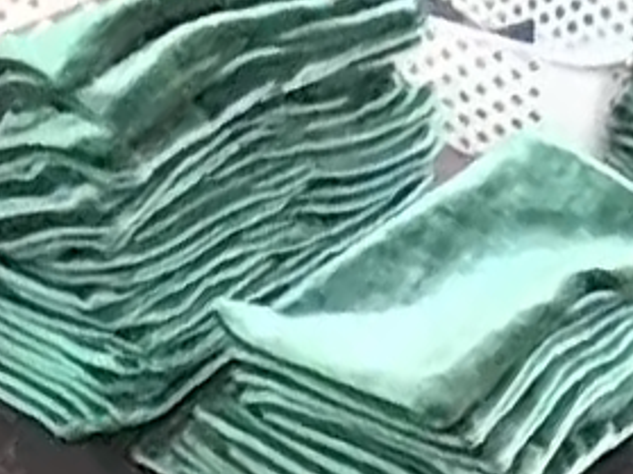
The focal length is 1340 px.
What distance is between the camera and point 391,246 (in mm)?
466

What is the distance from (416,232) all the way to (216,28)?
0.10 m

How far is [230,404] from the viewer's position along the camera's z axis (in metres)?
0.43

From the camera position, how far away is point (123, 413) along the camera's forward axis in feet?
1.55

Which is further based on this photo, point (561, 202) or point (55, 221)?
point (561, 202)

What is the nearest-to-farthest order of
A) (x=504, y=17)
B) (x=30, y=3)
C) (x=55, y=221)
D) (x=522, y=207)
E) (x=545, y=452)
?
1. (x=545, y=452)
2. (x=55, y=221)
3. (x=522, y=207)
4. (x=30, y=3)
5. (x=504, y=17)

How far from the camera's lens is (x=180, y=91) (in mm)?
434

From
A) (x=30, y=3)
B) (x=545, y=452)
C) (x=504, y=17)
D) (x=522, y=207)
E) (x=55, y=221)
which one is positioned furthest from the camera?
(x=504, y=17)

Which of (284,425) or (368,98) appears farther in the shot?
(368,98)

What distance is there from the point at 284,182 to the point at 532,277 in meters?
0.10

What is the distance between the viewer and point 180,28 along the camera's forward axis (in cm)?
43.2

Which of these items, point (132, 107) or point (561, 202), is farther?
point (561, 202)

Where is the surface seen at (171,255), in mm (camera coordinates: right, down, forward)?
(-50, 6, 462)

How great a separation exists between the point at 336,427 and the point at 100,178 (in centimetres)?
10.7

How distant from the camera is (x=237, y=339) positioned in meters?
0.42

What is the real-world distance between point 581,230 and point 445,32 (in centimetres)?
26.9

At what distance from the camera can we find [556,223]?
49.1cm

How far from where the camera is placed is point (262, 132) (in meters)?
0.49

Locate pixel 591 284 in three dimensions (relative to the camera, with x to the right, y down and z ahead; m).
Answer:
(0.089, 0.015, 0.431)

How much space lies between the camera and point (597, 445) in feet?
1.41

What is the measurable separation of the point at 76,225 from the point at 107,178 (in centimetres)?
2.4

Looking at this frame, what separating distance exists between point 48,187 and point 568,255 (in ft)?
0.60

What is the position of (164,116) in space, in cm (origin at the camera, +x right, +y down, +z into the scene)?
(-4.8, -3.8, 42.9)
